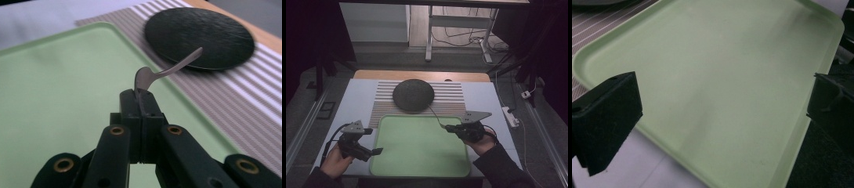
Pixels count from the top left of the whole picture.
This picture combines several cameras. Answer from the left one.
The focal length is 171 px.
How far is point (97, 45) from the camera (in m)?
0.34
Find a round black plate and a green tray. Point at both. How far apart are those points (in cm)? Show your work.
Round black plate: pixel (205, 35), depth ≈ 34.3 cm
Green tray: pixel (51, 97), depth ≈ 26.0 cm
Gap in the image plane ≈ 30.5 cm
Depth gap = 34.3 - 26.0 = 8.3 cm
Straight-line distance = sqrt(gap in the image plane^2 + depth gap^2) = sqrt(30.5^2 + 8.3^2) = 31.6 cm
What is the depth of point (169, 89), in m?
0.26
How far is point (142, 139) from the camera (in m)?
0.08
